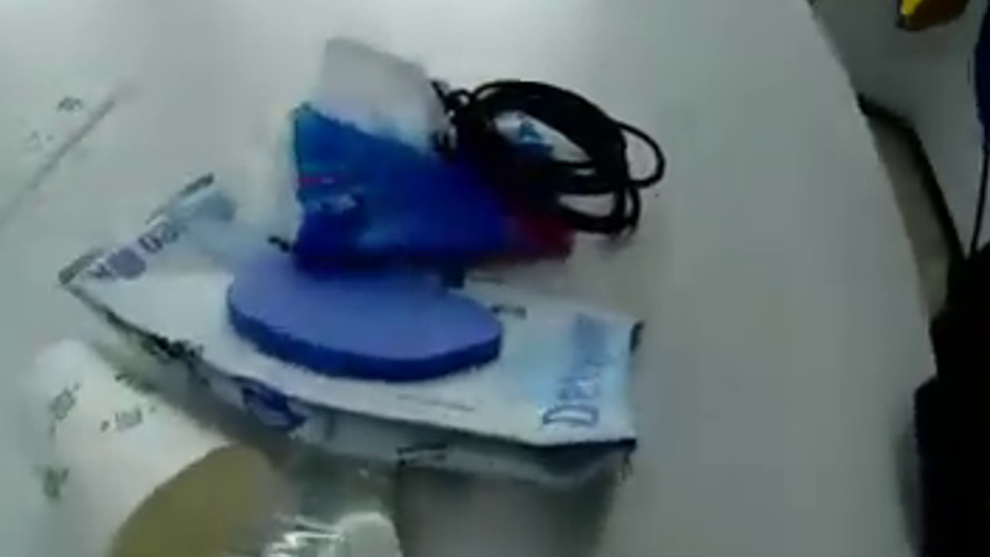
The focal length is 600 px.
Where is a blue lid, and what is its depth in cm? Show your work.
Location: (389, 327)
Opposite edges: (229, 302), (499, 346)
Apparent size = √((499 − 229)² + (346 − 302)²) = 274 px
Actual size ≈ 10.5 cm
Depth = focal length × actual size / apparent size = 600 × 10.5 / 274 = 23.0 cm
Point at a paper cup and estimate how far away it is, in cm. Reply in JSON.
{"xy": [153, 493], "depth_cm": 16.5}
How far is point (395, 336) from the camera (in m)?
0.218
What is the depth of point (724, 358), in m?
0.248
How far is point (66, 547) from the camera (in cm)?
21.1
